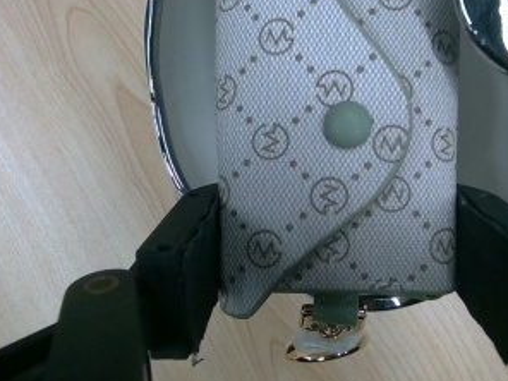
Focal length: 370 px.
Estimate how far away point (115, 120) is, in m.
0.187
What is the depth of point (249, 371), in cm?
20.3
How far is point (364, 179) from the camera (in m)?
0.083
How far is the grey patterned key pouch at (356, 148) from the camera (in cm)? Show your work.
Physical span ≈ 5.3 cm
Opposite edges: (220, 148), (453, 148)
Span in the image = 453 - 220 = 233 px
Distance = focal length * physical span / span in the image = 370 * 5.3 / 233 = 8.4 cm
